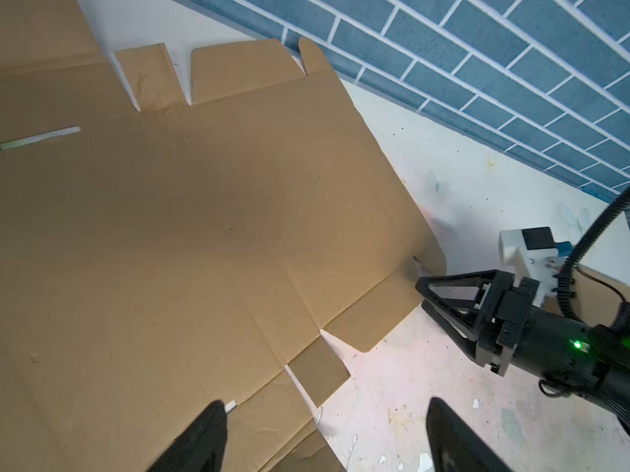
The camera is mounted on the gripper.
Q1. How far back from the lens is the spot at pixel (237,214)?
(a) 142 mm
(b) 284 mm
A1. b

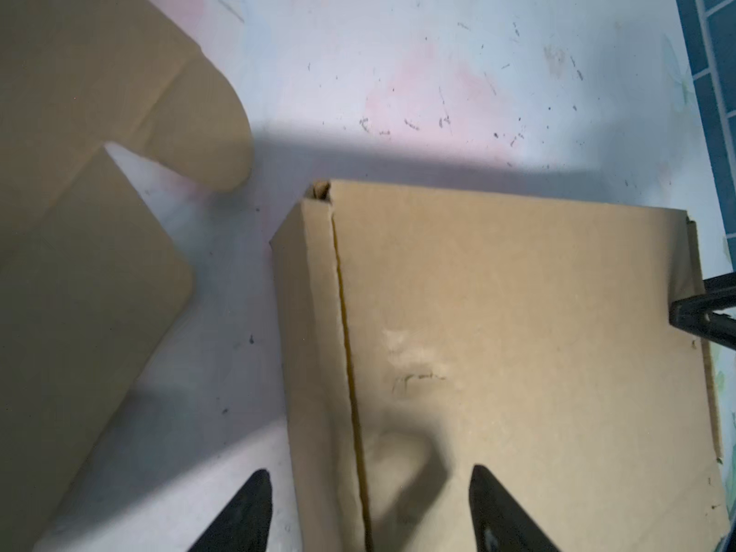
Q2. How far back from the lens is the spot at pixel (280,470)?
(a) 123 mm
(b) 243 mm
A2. a

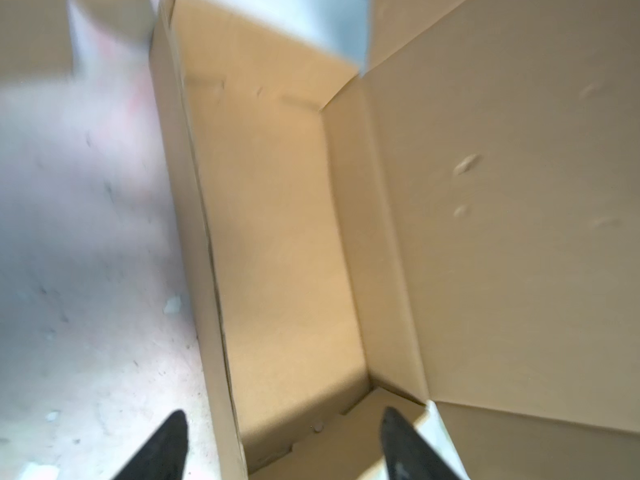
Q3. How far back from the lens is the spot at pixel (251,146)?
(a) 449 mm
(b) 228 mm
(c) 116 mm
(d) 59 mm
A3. b

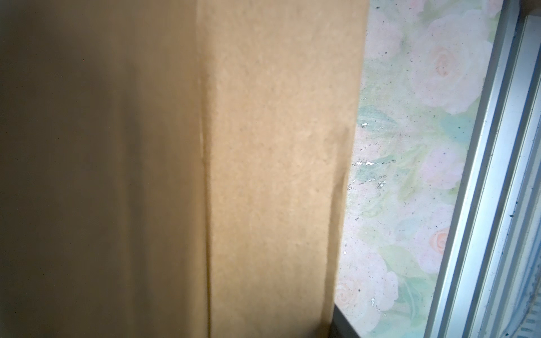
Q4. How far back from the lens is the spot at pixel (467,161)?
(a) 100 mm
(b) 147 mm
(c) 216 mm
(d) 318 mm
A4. c

